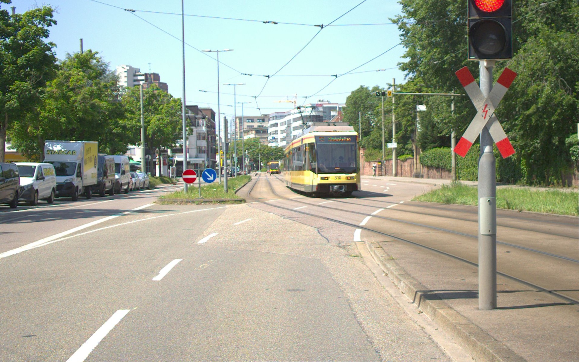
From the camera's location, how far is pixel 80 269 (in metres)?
15.2

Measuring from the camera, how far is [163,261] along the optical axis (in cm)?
1617

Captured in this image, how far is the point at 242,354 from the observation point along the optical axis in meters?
8.27

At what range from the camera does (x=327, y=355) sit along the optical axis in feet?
26.3

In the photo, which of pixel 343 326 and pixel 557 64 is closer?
pixel 343 326

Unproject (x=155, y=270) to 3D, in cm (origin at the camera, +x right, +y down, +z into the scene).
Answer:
(-189, 132, 1475)

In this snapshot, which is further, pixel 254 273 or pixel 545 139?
pixel 545 139

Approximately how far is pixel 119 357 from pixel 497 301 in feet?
11.2

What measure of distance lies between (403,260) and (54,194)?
3521cm

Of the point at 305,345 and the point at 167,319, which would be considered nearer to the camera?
the point at 305,345

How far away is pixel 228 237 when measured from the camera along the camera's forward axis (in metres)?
20.9

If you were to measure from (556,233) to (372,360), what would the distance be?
1324 cm

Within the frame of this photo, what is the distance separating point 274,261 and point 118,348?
290 inches

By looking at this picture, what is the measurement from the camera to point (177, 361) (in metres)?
7.95

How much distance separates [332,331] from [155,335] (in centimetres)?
157

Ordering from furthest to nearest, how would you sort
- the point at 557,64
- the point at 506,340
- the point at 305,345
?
the point at 557,64 > the point at 305,345 > the point at 506,340

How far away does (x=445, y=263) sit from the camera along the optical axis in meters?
14.3

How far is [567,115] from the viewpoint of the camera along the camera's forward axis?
4686 centimetres

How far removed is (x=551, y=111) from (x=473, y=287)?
37.9 meters

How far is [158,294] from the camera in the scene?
11991 millimetres

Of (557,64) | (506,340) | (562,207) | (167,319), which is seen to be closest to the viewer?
(506,340)

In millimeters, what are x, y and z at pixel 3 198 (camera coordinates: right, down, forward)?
(-10708, 804, 38898)

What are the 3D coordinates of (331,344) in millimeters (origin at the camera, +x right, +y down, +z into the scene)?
(359, 1370, 8512)
